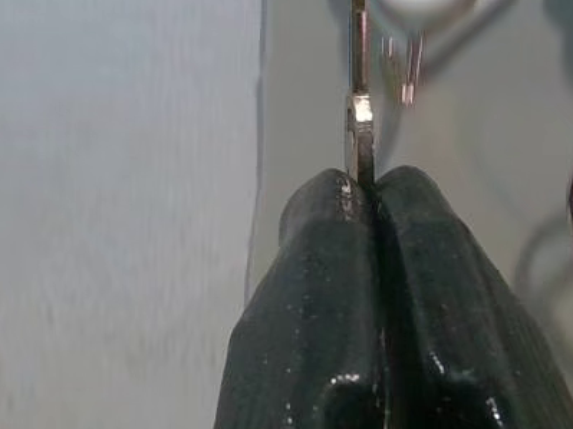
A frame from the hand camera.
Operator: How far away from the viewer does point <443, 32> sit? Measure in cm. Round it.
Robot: Depth: 14 centimeters.
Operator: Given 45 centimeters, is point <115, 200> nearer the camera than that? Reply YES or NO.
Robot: YES
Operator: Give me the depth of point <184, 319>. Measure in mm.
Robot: Approximately 216 millimeters.
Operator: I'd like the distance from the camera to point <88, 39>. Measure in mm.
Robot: Around 213 millimeters.
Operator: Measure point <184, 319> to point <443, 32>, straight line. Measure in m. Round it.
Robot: About 0.14 meters, straight-line.
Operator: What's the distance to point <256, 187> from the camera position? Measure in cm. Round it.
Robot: 19 centimeters or so.
